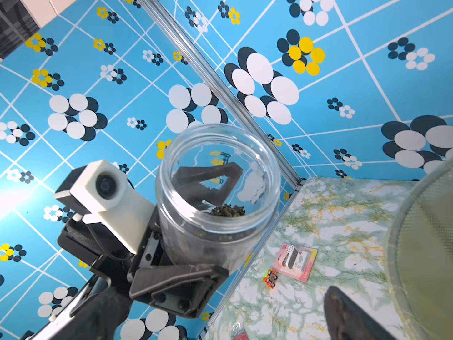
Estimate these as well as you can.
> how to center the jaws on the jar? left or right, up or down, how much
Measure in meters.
left 0.015, then up 0.014
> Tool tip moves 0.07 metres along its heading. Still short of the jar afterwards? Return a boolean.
False
